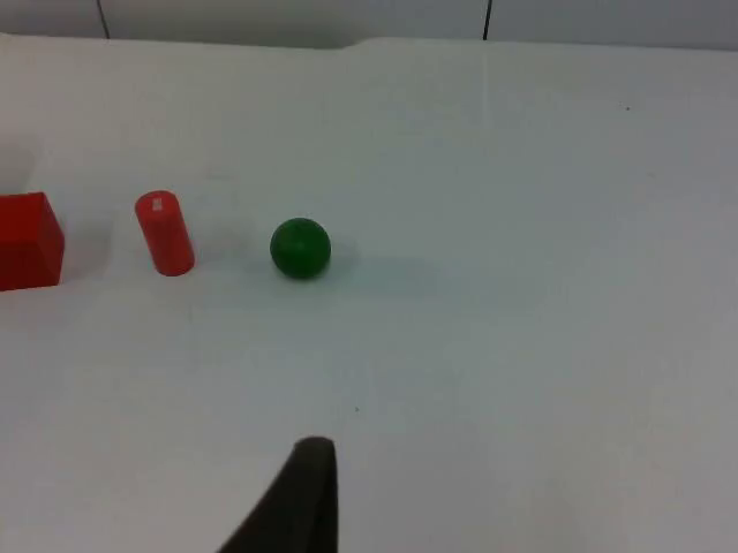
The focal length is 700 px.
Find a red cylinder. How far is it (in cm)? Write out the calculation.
Location: (164, 233)
Edges: (151, 191), (179, 274)
Size in pixels = sqrt((179 - 151)**2 + (274 - 191)**2) = 88 px
True size ~ 6.6 cm
Distance = focal length * true size / size in pixels = 700 * 6.6 / 88 = 52.5 cm
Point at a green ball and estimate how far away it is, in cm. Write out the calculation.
Location: (299, 249)
Edges: (300, 218), (300, 279)
Size in pixels = 279 - 218 = 61 px
True size ~ 4.4 cm
Distance = focal length * true size / size in pixels = 700 * 4.4 / 61 = 50.5 cm
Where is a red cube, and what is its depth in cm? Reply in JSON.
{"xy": [24, 240], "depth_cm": 47.4}
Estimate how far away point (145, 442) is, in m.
0.429
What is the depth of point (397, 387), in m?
0.458
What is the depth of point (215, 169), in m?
0.601
